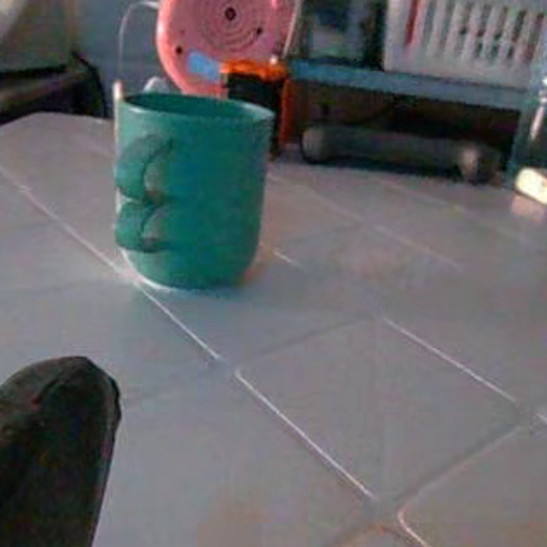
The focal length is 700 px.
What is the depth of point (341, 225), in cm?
51.8
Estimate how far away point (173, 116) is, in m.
0.320
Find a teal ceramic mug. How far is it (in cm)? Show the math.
Pixel: (191, 151)
Edges: (116, 183), (262, 200)
Apparent size = √((262 − 116)² + (200 − 183)²) = 147 px
Real size ≈ 7.4 cm
Depth = focal length × real size / apparent size = 700 × 7.4 / 147 = 35.2 cm
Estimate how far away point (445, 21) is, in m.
0.710
